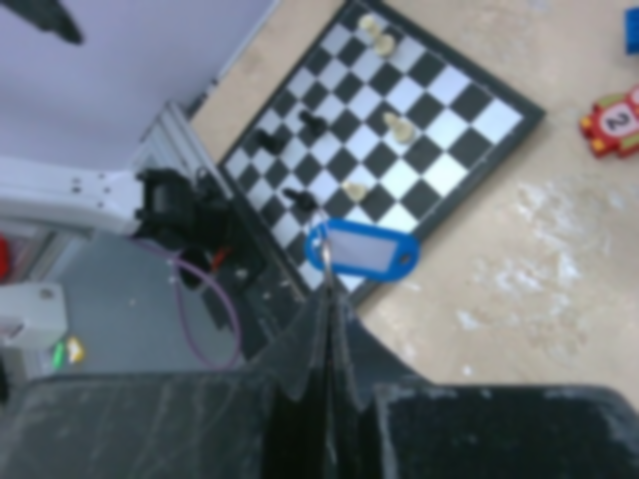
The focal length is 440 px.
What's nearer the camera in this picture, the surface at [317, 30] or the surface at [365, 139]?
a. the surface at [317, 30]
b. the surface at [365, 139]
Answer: b
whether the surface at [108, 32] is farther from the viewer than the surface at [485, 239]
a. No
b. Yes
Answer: b
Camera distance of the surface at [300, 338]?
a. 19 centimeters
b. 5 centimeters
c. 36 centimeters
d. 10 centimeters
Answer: d
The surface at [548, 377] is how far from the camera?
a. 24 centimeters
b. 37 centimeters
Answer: b
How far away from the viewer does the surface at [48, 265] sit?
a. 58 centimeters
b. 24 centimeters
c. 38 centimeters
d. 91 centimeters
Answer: d
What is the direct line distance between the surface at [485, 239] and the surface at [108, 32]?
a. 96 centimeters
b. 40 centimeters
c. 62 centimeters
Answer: c
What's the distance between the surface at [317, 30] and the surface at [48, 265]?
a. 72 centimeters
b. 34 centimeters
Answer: a
